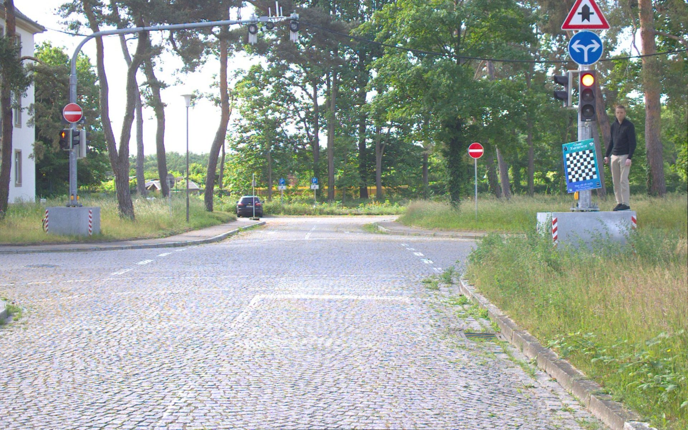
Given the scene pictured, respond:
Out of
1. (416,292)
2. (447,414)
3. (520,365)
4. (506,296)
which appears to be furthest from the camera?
(416,292)

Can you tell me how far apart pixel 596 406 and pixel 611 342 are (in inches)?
57.6

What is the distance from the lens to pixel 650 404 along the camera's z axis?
28.1 ft

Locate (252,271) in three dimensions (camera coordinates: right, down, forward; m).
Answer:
(-1.70, 1.15, 23.46)

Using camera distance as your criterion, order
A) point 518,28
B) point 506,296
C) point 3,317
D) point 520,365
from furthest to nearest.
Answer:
point 518,28, point 506,296, point 3,317, point 520,365

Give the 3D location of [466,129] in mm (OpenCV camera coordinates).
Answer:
(5216, -3375, 51462)

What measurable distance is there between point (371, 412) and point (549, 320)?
5.00 meters

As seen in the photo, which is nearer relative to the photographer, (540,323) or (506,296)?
(540,323)

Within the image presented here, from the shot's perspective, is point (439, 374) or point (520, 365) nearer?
point (439, 374)

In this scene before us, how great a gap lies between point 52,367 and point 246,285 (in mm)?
9123

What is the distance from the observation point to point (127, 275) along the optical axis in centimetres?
2302

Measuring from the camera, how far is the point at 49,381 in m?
10.1

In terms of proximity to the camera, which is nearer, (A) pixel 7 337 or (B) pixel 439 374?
(B) pixel 439 374

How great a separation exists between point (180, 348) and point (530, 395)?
363 centimetres

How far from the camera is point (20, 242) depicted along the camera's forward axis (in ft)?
115

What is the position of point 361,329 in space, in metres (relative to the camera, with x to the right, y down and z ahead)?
(0.22, 1.32, 13.71)

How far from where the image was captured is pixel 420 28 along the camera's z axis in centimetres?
4959

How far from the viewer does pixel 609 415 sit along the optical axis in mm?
8819

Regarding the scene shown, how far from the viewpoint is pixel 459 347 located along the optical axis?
1251 centimetres

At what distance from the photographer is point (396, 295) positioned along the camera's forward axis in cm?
1845

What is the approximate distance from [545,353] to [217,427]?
15.7 feet

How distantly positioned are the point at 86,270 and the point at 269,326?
11634 millimetres

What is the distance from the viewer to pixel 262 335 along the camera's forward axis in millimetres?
12908
